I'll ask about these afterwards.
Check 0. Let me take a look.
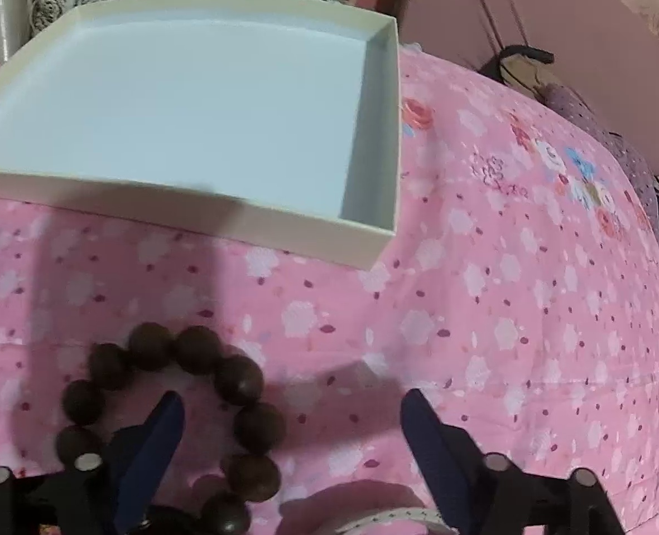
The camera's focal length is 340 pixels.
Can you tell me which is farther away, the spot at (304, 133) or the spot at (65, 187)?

spot at (304, 133)

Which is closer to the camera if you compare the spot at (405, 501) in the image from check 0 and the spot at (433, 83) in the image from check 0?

spot at (405, 501) in the image from check 0

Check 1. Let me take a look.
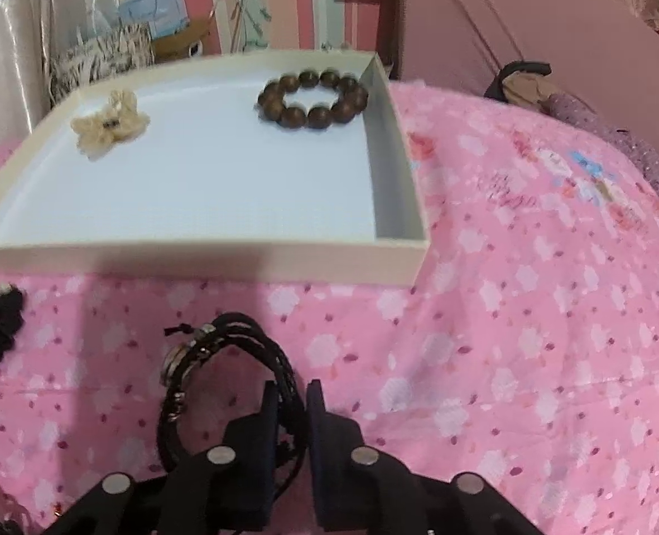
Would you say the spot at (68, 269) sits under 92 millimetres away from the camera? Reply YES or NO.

NO

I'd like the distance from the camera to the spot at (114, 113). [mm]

243

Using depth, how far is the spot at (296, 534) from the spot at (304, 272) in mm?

114

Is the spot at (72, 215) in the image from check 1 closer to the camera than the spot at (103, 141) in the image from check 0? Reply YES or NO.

NO

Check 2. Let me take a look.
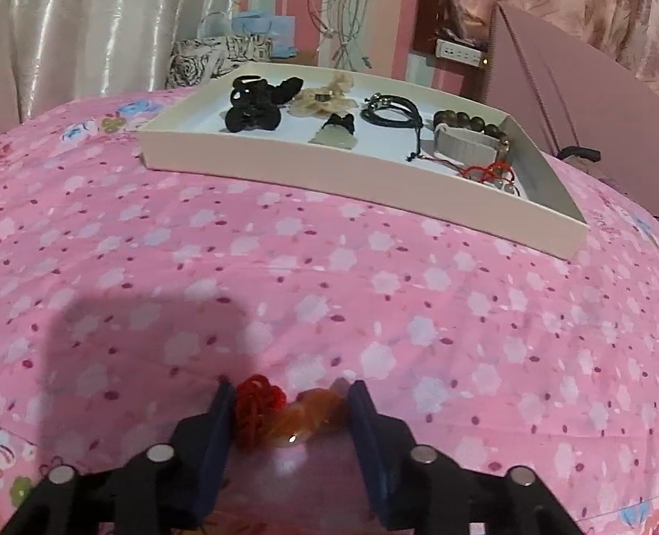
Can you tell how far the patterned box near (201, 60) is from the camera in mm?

636

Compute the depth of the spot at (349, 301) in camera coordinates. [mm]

158

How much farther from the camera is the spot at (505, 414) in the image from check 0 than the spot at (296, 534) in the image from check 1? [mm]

37

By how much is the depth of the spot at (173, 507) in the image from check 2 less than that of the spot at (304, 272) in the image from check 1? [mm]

106

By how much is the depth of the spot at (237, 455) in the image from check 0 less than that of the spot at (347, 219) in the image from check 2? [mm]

90

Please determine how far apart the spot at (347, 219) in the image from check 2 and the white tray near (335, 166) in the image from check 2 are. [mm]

34

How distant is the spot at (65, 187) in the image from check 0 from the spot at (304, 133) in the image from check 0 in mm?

135

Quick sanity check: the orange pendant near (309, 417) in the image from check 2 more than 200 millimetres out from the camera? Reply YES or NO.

NO

